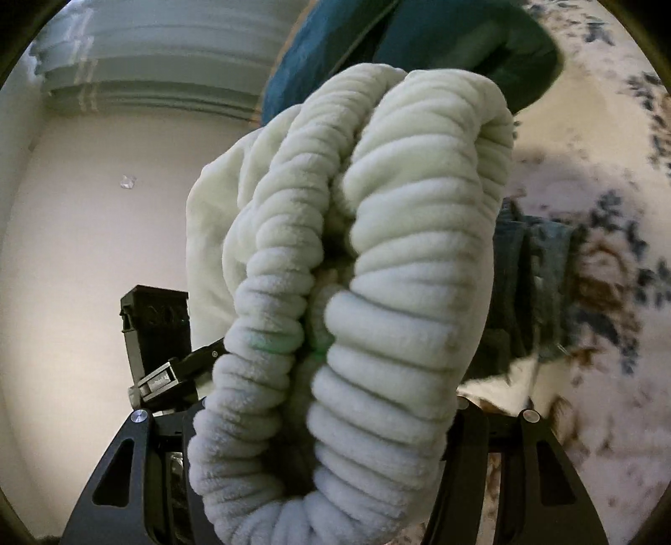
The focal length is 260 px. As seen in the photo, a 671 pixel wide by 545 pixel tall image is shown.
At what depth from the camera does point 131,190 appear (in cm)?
106.7

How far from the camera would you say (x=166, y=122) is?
1177 millimetres

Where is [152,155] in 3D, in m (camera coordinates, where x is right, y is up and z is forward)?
(-1.103, 0.720, 1.140)

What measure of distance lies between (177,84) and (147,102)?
0.216 meters

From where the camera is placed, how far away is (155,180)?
1.155 m

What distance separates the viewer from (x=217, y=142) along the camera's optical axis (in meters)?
1.367

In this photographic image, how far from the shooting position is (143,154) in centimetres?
110.6

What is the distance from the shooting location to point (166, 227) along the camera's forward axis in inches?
46.65

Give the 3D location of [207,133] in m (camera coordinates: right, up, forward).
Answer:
(-0.829, 0.916, 1.333)

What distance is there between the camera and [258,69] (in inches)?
38.64

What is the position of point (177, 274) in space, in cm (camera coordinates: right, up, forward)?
(-84.7, 0.6, 120.2)

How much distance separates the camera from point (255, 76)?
1.026 m

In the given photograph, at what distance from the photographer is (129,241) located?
1046 mm
